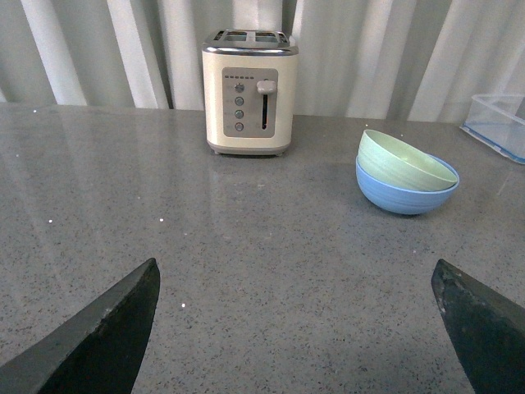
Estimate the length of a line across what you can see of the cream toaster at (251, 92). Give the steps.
Real span: about 14.3 cm
Opposite edges: (205, 91), (295, 93)
Apparent span = sqrt((295 - 205)^2 + (93 - 91)^2) = 90 px
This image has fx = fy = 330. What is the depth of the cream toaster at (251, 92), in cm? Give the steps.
Distance from the camera = focal length * real span / apparent span = 330 * 14.3 / 90 = 52.4 cm
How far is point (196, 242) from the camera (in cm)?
38.5
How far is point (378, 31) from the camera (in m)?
0.68
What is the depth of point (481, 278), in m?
0.35
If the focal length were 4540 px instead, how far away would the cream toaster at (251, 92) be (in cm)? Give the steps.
Distance from the camera = focal length * real span / apparent span = 4540 * 14.3 / 90 = 721.4 cm
